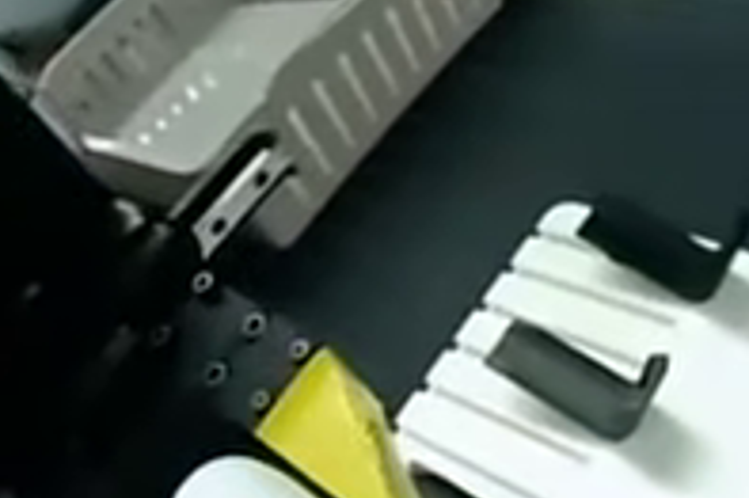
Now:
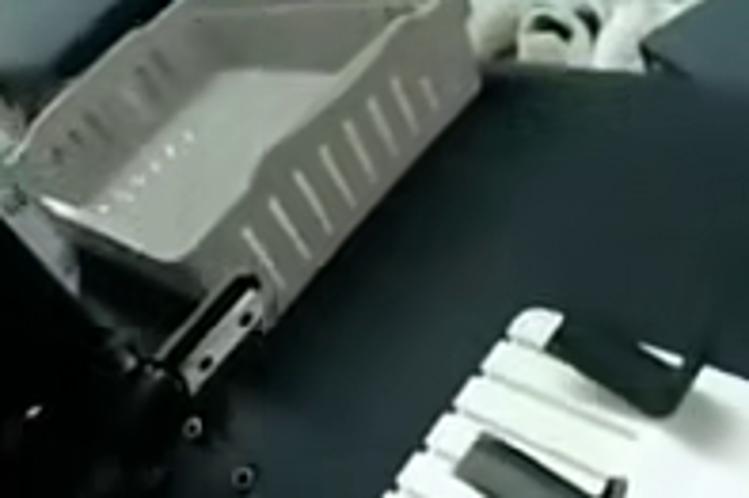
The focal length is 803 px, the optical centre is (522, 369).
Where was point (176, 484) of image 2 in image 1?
[186, 345]
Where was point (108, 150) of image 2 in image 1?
[125, 92]
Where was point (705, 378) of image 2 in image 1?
[742, 262]
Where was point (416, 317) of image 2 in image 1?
[442, 220]
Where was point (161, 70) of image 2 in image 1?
[176, 10]
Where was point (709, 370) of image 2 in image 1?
[745, 254]
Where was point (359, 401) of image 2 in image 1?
[385, 305]
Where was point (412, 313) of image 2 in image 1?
[438, 216]
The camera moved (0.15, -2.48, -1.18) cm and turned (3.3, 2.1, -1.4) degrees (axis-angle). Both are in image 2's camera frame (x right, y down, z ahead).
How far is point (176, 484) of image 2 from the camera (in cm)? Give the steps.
Same point in image 1: (186, 345)
Lens distortion: too large to triangulate
Depth by eye ~ 16.3 cm
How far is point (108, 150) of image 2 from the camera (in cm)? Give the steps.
Same point in image 1: (125, 92)
Lens distortion: too large to triangulate
Depth by eye ~ 59.9 cm
